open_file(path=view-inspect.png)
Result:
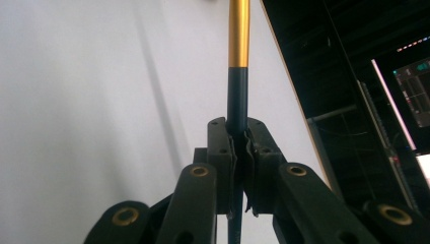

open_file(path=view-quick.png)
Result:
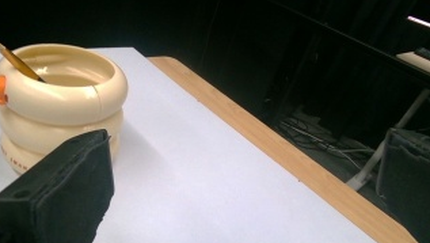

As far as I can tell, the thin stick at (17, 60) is 21.9 centimetres from the camera.
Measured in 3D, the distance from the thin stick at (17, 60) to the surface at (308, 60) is 141.6 centimetres.
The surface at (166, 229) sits 26.3 centimetres from the camera.
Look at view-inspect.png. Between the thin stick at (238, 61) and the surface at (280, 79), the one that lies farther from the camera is the surface at (280, 79).
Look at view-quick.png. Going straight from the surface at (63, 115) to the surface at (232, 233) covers 18.3 centimetres.
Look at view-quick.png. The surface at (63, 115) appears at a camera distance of 22.5 centimetres.
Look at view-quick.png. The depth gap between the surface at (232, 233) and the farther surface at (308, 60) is 118.5 centimetres.
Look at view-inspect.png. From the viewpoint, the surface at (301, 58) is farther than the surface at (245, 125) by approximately 154.0 centimetres.
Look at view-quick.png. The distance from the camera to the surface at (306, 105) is 199.1 centimetres.
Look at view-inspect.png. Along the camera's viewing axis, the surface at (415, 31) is 152.3 centimetres out.
